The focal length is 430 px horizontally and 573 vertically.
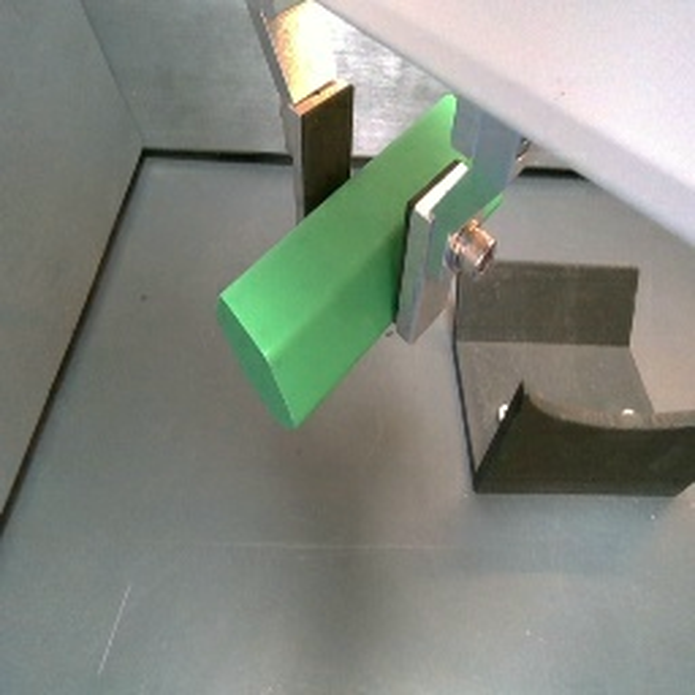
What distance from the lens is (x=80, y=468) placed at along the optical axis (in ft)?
0.777

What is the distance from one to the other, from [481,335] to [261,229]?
0.176 meters

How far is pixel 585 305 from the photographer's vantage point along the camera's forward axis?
27.8 cm

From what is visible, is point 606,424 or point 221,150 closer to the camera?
point 606,424

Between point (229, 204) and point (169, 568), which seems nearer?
point (169, 568)

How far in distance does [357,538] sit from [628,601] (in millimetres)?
140

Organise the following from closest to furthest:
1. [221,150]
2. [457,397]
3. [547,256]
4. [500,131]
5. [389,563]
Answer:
[500,131]
[389,563]
[457,397]
[547,256]
[221,150]

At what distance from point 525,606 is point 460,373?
0.344 feet

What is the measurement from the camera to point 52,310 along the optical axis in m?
0.263

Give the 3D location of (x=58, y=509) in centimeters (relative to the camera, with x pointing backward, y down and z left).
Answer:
(-22.6, 6.4, 15.1)

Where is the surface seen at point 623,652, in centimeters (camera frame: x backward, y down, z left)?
(-20.4, 11.0, -13.7)

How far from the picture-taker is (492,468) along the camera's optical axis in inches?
8.67

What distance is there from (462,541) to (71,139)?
1.095ft

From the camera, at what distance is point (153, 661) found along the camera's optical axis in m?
0.195

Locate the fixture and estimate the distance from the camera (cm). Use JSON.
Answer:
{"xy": [566, 381], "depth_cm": 26.8}

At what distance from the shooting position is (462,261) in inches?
4.81

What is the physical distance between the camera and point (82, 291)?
0.283 meters

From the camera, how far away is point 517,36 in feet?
0.212
